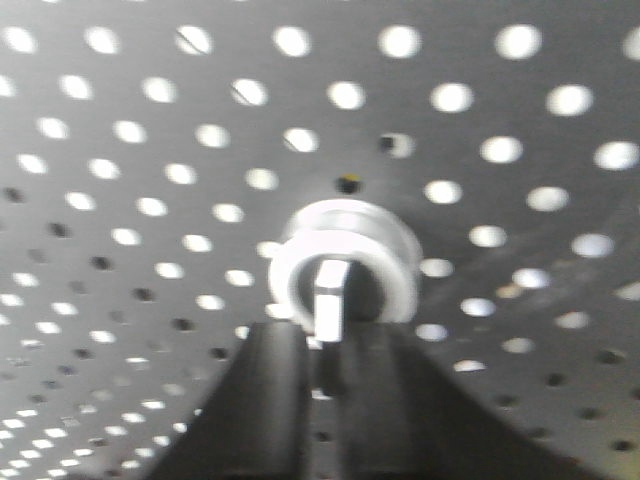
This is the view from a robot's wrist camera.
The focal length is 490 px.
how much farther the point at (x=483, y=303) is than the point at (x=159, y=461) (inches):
3.1
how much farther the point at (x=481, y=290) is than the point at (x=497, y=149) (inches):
0.9
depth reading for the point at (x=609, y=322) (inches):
5.1
